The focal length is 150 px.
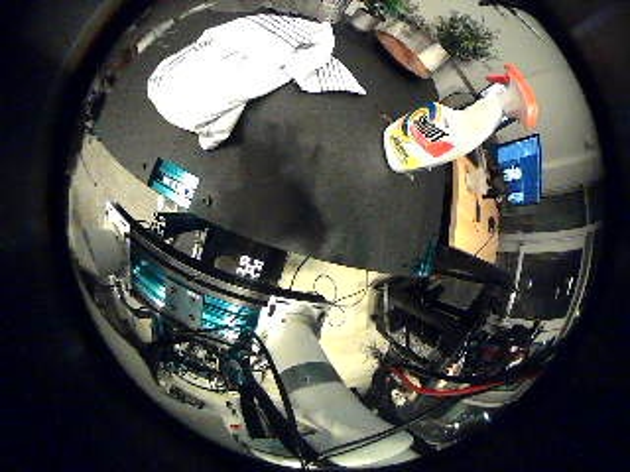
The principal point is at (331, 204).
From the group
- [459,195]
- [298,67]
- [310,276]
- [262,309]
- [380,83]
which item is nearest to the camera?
[298,67]

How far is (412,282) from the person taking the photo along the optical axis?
1080 mm

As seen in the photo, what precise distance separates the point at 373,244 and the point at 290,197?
162 mm

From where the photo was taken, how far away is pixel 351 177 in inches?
9.72

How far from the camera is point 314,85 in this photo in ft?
0.73

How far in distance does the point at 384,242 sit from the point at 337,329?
1.30 metres

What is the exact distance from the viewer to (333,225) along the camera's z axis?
22.5 cm

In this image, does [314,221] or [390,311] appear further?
[390,311]

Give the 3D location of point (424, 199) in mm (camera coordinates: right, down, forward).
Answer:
(218, 1, 328)

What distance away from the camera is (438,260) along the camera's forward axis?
71.6 cm

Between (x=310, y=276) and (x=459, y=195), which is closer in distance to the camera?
(x=459, y=195)

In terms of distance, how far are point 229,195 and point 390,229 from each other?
0.28 metres

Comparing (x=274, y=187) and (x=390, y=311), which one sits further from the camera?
(x=390, y=311)

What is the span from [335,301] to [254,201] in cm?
118.1

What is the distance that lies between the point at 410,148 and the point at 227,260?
614 mm

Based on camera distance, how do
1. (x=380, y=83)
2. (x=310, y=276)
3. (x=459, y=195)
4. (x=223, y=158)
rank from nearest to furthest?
(x=223, y=158) < (x=380, y=83) < (x=459, y=195) < (x=310, y=276)

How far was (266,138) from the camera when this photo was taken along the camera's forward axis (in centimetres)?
19.5

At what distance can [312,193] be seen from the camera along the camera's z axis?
0.22m

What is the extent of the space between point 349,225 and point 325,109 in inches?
8.21

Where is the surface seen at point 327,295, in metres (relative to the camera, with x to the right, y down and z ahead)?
(-0.058, 0.753, 1.018)

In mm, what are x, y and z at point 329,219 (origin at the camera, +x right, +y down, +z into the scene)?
(-8, 31, 223)

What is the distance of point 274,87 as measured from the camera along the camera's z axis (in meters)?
0.19

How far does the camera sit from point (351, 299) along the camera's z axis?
1096mm
